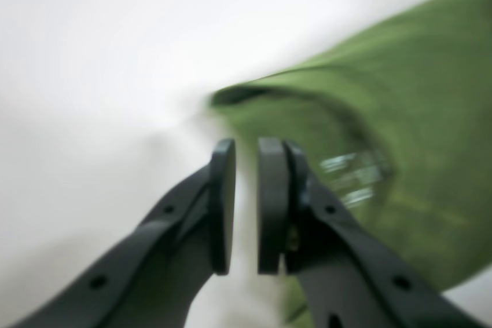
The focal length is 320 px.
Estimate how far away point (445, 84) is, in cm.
21.4
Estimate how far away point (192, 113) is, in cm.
23.5
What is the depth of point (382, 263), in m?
0.066
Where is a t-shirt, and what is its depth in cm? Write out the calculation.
Position in the image: (485, 111)
Opposite edges: (383, 21), (491, 263)
Size in pixels = √((491 - 383)² + (263 - 21)²) = 265 px
Actual size ≈ 17.7 cm
Distance = focal length × actual size / size in pixels = 320 × 17.7 / 265 = 21.4 cm
